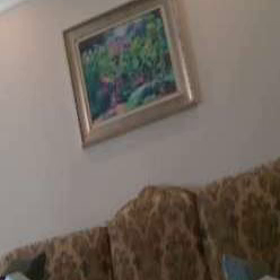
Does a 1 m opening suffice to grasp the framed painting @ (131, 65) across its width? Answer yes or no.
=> Yes
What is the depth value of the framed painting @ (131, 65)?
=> It's about 2.50 m away.
